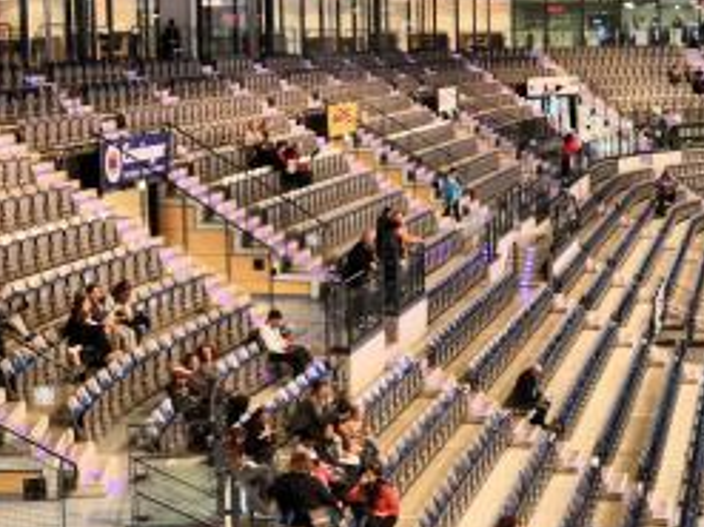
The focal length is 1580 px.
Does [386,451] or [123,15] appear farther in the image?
[123,15]

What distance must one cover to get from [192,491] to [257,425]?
5.07ft

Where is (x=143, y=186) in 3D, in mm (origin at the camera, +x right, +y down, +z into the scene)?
(-2328, -862, 17515)

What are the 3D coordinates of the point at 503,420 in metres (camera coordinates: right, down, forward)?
(1.44, 1.50, 15.35)

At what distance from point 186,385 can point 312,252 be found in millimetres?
6686

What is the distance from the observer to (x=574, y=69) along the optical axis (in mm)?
43094

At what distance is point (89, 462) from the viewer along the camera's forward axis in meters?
10.7

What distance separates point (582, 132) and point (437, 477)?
93.1ft

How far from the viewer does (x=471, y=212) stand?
2312 cm

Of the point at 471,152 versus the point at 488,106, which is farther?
the point at 488,106

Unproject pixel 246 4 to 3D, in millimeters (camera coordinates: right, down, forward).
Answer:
(-2064, -5088, 30731)

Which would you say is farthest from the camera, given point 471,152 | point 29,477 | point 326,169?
point 471,152

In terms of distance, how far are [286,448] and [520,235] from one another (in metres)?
11.7

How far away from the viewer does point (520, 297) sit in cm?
2114

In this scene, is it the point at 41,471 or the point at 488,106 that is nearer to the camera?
the point at 41,471

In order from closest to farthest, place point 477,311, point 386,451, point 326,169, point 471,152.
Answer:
point 386,451, point 477,311, point 326,169, point 471,152

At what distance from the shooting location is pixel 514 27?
45.2 metres

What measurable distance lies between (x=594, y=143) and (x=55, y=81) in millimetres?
17537

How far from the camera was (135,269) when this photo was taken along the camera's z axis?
1509 centimetres

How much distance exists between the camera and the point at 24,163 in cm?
1583

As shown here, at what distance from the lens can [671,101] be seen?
42209 millimetres

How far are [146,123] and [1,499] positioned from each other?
10.6 metres

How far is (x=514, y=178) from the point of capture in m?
29.0
